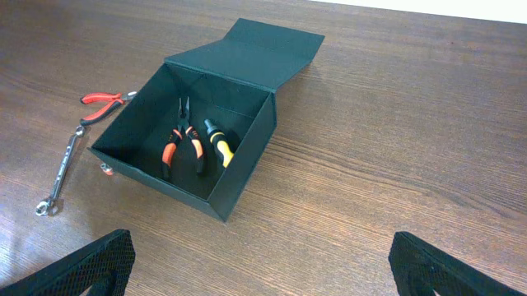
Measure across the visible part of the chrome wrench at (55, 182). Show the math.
Actual span ≈ 16.1 cm
Edges: (40, 215), (83, 126)
Span in the image = √((83 - 40)² + (215 - 126)²) = 99 px
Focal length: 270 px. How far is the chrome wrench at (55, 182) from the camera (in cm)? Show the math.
Depth = focal length · actual span / span in the image = 270 · 16.1 / 99 = 43.9 cm
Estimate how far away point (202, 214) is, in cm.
38.4
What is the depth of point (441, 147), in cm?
40.1
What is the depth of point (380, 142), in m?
0.415
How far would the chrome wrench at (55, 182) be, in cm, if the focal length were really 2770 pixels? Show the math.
Depth = focal length · actual span / span in the image = 2770 · 16.1 / 99 = 450.5 cm
